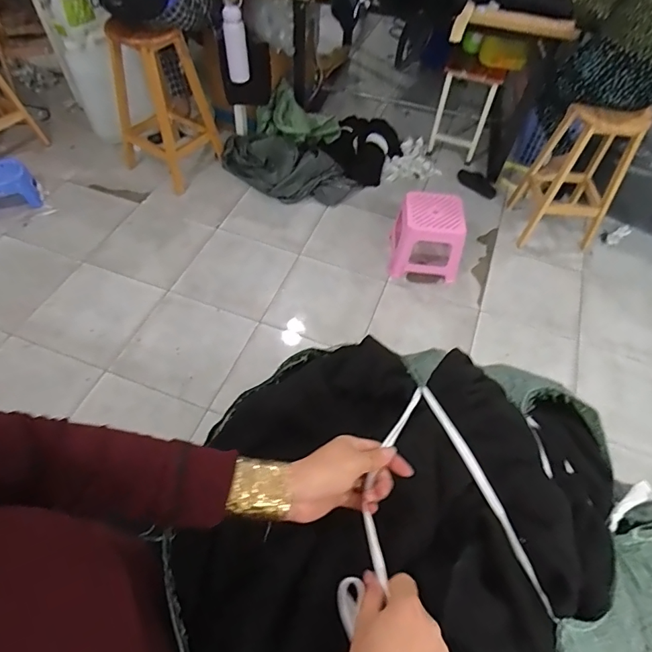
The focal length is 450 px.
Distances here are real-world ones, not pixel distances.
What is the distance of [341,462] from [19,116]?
262.8 cm

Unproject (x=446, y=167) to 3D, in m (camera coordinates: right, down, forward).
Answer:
(0.622, -0.814, 2.309)

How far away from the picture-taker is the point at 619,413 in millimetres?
1593

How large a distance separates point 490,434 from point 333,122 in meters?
2.10

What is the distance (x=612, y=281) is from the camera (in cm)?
196.7

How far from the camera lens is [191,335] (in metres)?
1.67

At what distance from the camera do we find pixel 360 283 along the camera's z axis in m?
1.87

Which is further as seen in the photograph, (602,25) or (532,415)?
(602,25)

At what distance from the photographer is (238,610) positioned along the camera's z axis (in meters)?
0.39

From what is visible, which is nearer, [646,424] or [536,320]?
[646,424]

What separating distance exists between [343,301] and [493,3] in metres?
1.23

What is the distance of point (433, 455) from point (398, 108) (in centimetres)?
254.0

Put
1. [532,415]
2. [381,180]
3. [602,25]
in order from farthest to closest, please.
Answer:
[381,180] > [602,25] > [532,415]

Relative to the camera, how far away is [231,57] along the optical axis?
1.76 meters

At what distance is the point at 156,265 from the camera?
1880 millimetres

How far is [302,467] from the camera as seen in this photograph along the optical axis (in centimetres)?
39.4

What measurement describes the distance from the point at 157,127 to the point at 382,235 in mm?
1237

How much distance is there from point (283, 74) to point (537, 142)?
1.26 metres

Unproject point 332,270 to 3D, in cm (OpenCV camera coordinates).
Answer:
(2.8, -23.5, 190.2)

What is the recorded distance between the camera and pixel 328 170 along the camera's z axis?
210.4 centimetres

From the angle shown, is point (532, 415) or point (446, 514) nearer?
point (446, 514)

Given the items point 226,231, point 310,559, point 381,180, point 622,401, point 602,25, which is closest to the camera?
point 310,559

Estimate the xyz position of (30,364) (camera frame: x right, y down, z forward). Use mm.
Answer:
(-1023, 134, 1574)
